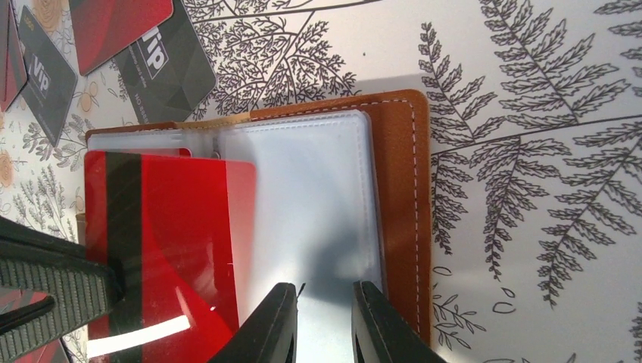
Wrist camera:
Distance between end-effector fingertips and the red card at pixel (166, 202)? That's about 60 mm.
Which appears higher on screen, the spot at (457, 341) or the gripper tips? In the image, the gripper tips appear higher than the spot at (457, 341).
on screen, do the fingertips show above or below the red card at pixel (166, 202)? The fingertips appear below the red card at pixel (166, 202) in the photo.
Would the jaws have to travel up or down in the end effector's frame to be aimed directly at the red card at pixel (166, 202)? Move the gripper up.
